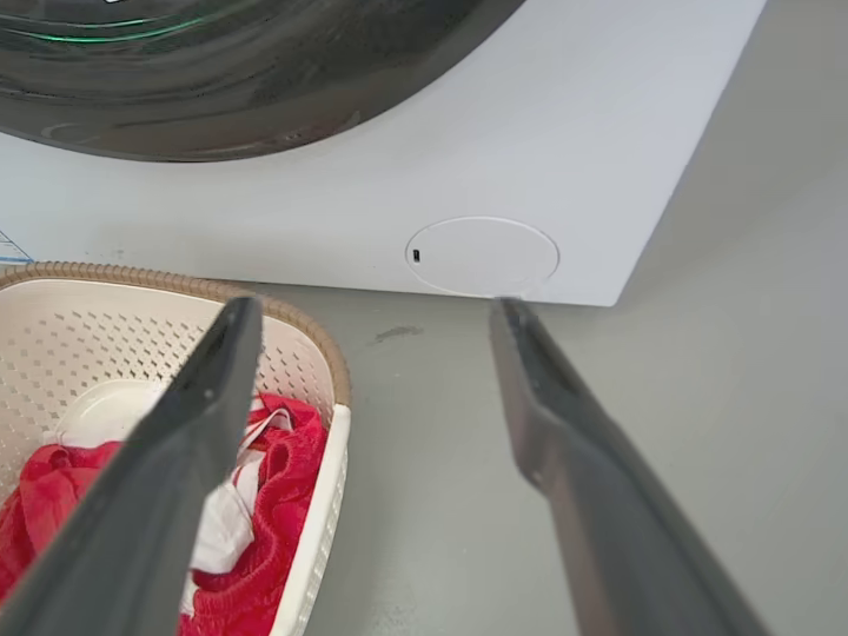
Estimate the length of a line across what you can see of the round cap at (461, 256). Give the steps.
Real span ≈ 11.9 cm
Opposite edges: (403, 256), (560, 256)
Span in the image = 560 - 403 = 157 px
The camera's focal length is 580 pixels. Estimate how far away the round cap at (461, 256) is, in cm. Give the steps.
Distance = focal length * real span / span in the image = 580 * 11.9 / 157 = 44.0 cm
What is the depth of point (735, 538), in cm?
40.3
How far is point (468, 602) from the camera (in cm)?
40.4
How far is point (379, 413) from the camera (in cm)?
49.1
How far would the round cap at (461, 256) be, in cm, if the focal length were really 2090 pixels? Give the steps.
Distance = focal length * real span / span in the image = 2090 * 11.9 / 157 = 158.4 cm
